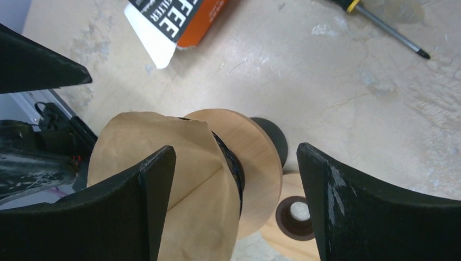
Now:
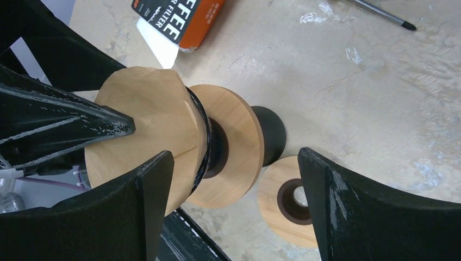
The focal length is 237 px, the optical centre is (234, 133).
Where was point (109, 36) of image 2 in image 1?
[87, 17]
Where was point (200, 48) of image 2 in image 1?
[198, 46]
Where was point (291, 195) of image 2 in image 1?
[288, 210]
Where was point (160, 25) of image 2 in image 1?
[155, 19]
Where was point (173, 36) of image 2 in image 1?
[171, 32]
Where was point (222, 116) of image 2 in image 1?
[239, 145]
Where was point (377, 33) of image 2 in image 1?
[391, 56]
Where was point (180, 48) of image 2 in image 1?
[177, 46]
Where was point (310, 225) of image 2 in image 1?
[307, 242]
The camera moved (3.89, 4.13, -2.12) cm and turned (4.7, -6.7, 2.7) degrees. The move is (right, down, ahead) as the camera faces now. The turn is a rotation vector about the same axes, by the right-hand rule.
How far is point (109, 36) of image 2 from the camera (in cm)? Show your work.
In image 1: (87, 17)
Lens distortion: small
With the camera's turn undone = (87, 17) rotated by (-4.7, 6.7, -2.7) degrees = (123, 52)
Shift in y = 52 - 36 = 16 px
Pixels from centre = 52 - 133 = -81 px
Depth = (focal length × move down - pixels from centre × move ahead) / shift = (237 × 4.13 - (-81) × (-2.12)) / 16 = (978.81 - 171.72) / 16 = 807.09 / 16 = 50.4 cm
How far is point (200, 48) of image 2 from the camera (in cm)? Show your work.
In image 1: (198, 46)
Lens distortion: small
With the camera's turn undone = (198, 46) rotated by (-4.7, 6.7, -2.7) degrees = (223, 69)
Shift in x = 223 - 200 = 23 px
Pixels from centre = 223 - 234 = -11 px
Depth = (focal length × move right - pixels from centre × move ahead) / shift = (237 × 3.89 - (-11) × (-2.12)) / 23 = (921.93 - 23.32) / 23 = 898.61 / 23 = 39.1 cm
